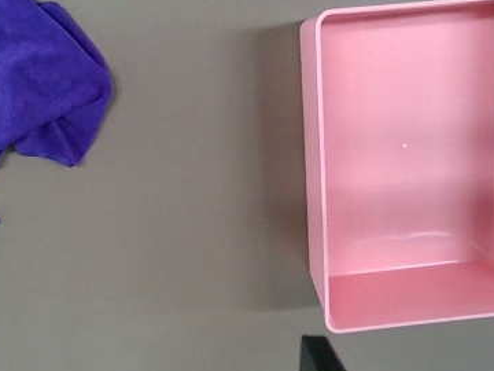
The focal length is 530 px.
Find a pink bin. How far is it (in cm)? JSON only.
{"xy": [438, 102], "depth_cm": 58.6}
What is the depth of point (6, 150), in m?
0.590
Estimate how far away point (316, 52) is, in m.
0.480
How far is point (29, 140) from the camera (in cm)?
57.1
